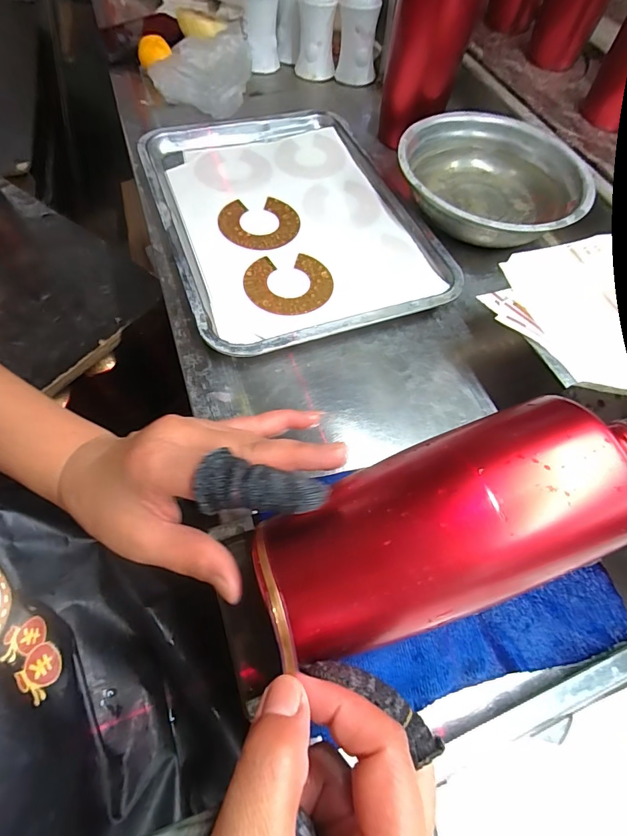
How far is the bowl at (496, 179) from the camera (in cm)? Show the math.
Edges: (397, 161), (595, 200)
True span ≈ 22.0 cm
Span in pixels = √((595 - 397)² + (200 - 161)²) = 202 px
Focal length ≈ 400 px
Distance from the camera = focal length × true span / span in pixels = 400 × 22.0 / 202 = 43.6 cm
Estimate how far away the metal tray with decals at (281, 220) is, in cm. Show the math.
Edges: (196, 327), (454, 260)
True span ≈ 28.2 cm
Span in pixels = √((454 - 196)² + (327 - 260)²) = 267 px
Distance from the camera = focal length × true span / span in pixels = 400 × 28.2 / 267 = 42.2 cm
